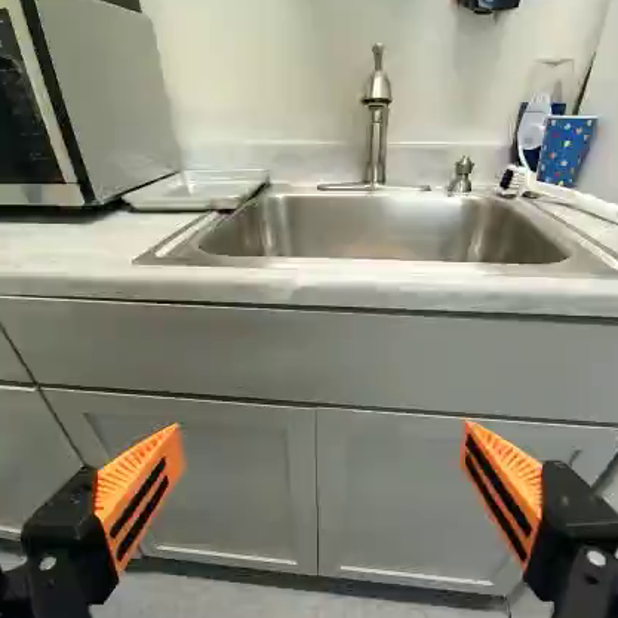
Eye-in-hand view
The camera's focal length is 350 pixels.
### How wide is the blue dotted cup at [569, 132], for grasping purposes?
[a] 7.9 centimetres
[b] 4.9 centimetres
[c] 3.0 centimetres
[a]

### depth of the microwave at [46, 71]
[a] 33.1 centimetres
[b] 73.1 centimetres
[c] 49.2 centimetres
[c]

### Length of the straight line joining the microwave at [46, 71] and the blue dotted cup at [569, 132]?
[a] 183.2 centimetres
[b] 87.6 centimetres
[b]

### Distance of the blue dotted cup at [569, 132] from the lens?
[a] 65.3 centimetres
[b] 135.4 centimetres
[a]

